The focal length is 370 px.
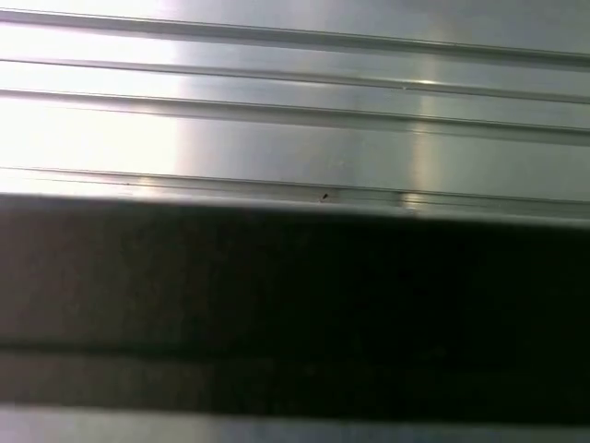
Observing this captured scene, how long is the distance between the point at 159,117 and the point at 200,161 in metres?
0.033

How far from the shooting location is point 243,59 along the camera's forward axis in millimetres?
193

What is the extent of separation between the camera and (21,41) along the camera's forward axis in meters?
0.188

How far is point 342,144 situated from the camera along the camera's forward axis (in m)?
0.202

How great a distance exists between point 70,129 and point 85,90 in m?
0.022

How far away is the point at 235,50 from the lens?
0.192m

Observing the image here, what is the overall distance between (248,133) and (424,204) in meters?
0.106

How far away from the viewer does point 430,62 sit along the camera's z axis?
197mm

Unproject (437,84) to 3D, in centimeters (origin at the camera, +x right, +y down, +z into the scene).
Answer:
(7.9, -7.8, 19.9)

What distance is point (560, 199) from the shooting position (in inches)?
8.04

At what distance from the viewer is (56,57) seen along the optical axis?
0.191 metres

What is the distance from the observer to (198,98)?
0.196 meters

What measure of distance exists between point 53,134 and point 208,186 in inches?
3.50

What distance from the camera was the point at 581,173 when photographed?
0.671ft

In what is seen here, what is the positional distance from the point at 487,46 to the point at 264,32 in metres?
0.120

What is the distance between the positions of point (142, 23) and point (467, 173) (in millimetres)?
193

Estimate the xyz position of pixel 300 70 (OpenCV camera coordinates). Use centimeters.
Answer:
(0.3, -8.4, 19.5)

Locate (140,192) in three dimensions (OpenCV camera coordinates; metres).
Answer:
(-0.084, -0.019, 0.200)
